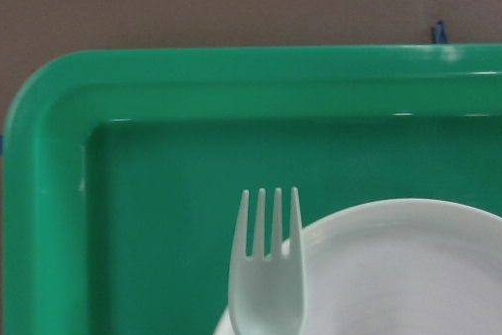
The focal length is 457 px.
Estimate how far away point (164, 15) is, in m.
0.22
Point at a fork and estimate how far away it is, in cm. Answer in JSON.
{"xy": [268, 265], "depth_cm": 15.0}
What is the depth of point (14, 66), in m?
0.22
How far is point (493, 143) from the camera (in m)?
0.22
